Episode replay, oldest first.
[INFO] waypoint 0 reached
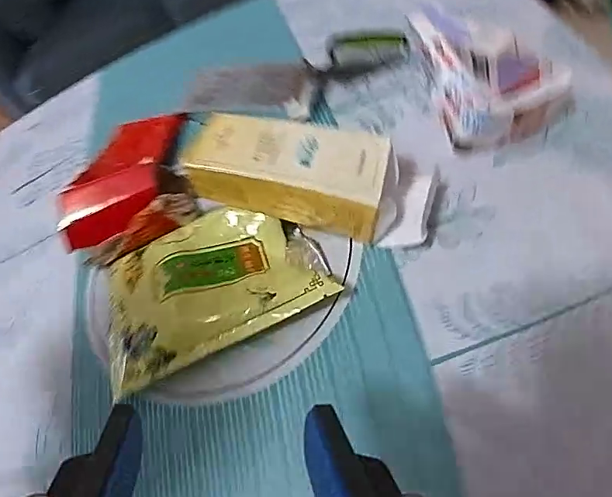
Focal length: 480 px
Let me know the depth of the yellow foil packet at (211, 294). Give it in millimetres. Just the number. 270
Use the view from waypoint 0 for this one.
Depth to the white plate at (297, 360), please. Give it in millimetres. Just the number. 255
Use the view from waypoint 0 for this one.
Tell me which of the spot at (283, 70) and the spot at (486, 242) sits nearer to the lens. spot at (486, 242)
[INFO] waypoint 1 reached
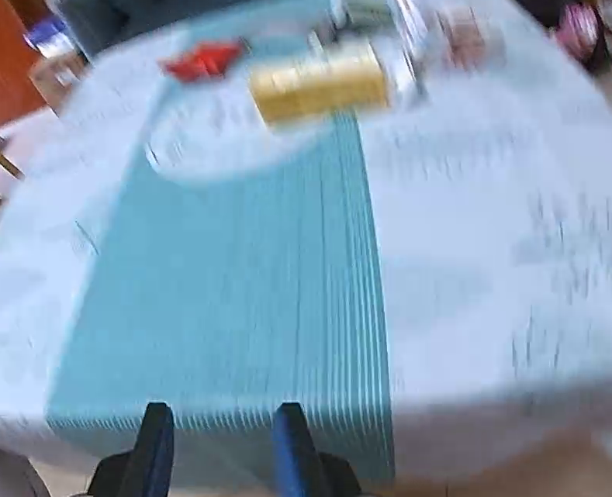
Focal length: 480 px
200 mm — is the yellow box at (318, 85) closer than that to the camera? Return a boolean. False
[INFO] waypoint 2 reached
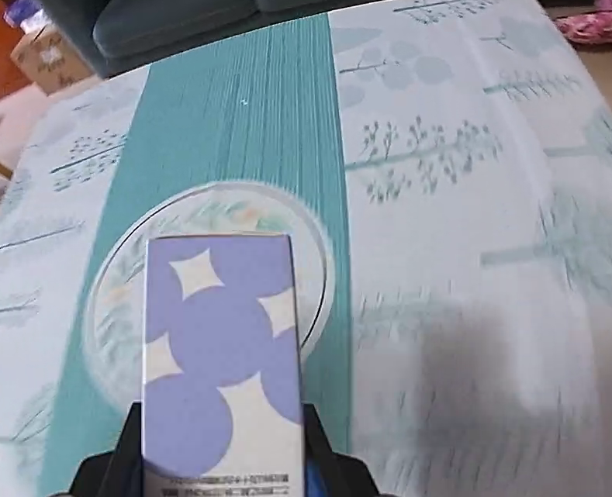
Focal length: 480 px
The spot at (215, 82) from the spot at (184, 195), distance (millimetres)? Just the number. 156
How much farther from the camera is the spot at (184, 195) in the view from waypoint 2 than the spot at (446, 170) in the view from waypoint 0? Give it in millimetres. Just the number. 96
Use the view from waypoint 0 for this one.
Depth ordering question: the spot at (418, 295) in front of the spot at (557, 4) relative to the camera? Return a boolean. True
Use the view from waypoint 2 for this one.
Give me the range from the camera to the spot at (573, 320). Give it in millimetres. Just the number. 254
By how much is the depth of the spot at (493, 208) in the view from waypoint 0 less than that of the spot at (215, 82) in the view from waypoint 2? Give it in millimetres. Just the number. 203
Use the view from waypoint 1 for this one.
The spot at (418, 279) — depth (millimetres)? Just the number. 282
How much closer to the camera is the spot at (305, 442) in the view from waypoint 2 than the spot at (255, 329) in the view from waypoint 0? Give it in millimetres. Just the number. 158
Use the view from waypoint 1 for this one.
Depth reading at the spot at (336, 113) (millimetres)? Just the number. 413
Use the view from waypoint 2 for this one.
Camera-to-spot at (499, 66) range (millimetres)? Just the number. 384
